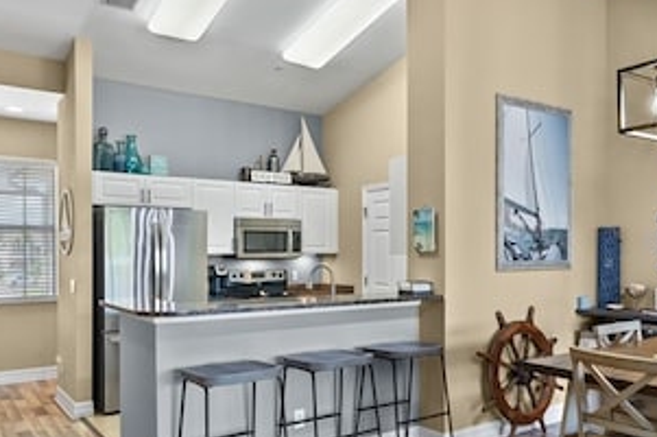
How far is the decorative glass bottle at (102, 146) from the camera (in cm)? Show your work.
Endpoints: (103, 126), (103, 171)
Actual size ≈ 40.4 cm
Size in pixels = 171 − 126 = 45 px
Focal length ≈ 630 px
Distance = focal length × actual size / size in pixels = 630 × 40.4 / 45 = 565.6 cm
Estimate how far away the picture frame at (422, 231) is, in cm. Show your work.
Endpoints: (424, 206), (424, 255)
Actual size ≈ 34.5 cm
Size in pixels = 255 − 206 = 49 px
Distance = focal length × actual size / size in pixels = 630 × 34.5 / 49 = 443.6 cm
